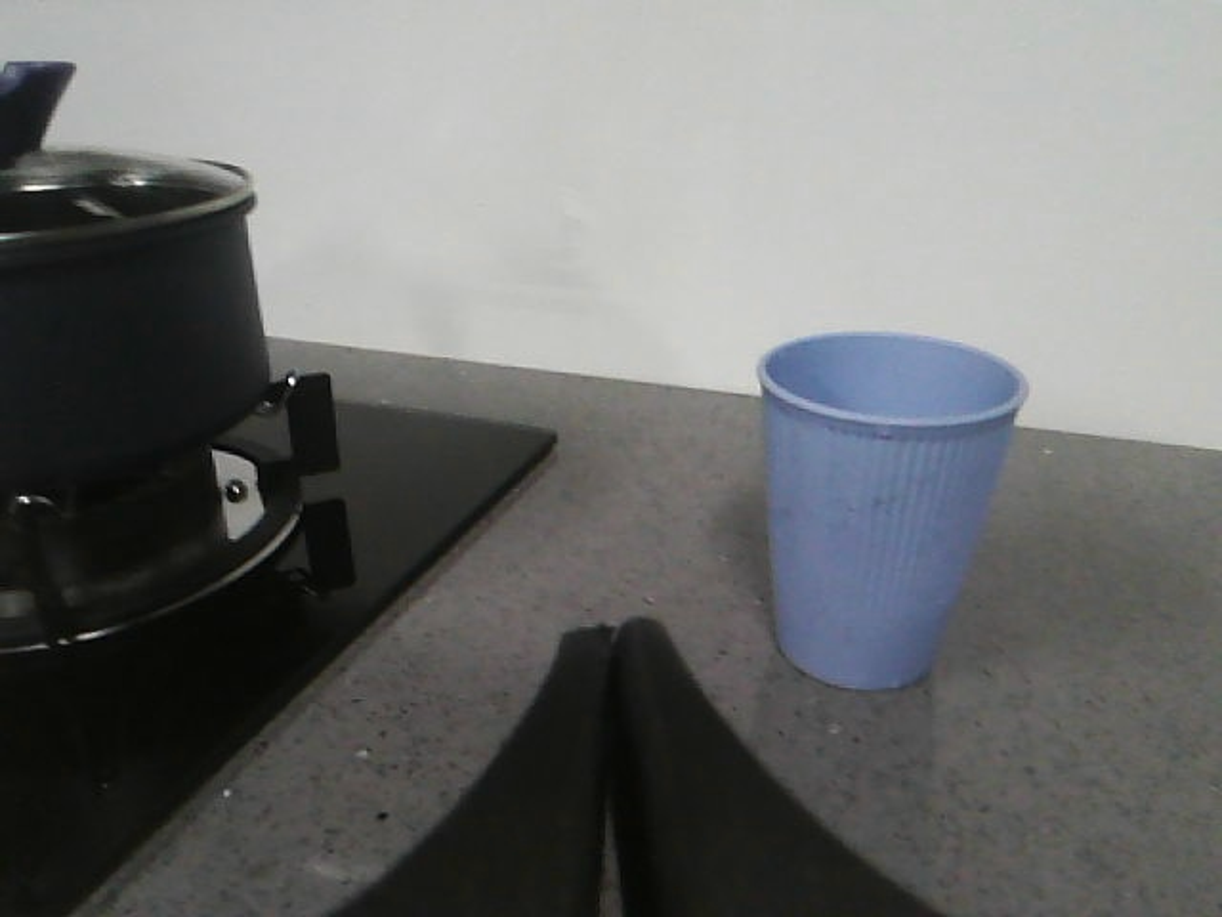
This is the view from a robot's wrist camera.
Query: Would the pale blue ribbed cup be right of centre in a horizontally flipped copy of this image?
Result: no
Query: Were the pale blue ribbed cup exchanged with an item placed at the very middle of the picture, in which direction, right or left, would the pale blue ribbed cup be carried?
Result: left
